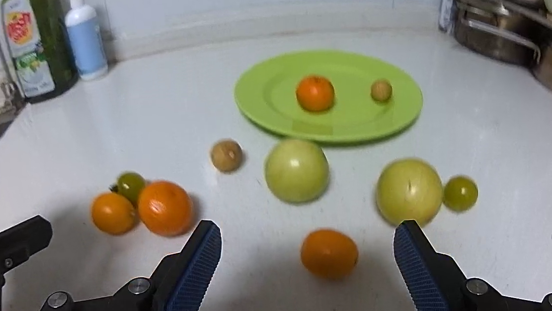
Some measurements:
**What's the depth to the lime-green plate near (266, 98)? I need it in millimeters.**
352 millimeters.

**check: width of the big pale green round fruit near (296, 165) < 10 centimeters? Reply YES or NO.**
YES.

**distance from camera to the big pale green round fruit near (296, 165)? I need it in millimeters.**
216 millimeters.

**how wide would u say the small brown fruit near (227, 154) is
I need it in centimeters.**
2.8 centimeters.

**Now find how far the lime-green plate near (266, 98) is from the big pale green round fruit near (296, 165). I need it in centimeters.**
15.7 centimeters.

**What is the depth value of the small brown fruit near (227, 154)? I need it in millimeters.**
252 millimeters.

